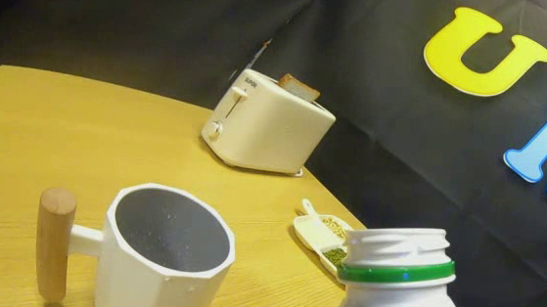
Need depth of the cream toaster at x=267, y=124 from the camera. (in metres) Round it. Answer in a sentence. The cream toaster at x=267, y=124 lies at roughly 0.52 m from the camera.
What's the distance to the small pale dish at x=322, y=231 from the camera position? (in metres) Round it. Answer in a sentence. The small pale dish at x=322, y=231 appears at a camera distance of 0.42 m.
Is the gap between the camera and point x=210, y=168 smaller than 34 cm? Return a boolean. false
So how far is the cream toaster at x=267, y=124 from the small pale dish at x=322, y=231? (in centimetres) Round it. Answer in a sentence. The cream toaster at x=267, y=124 and the small pale dish at x=322, y=231 sit about 22 cm from each other.
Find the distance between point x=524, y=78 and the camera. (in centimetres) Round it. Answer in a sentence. In this image, the depth of point x=524, y=78 is roughly 56 cm.
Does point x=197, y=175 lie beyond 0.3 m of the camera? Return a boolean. true
